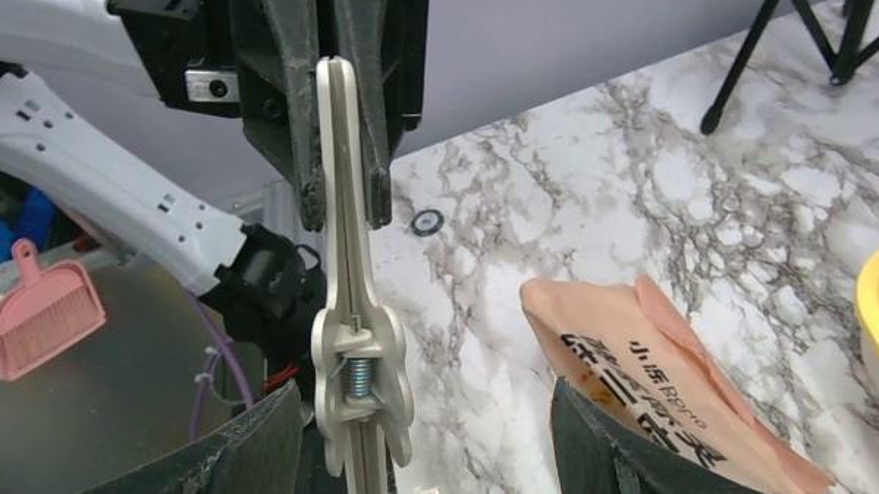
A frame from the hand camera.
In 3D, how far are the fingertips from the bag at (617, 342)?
232 mm in a straight line.

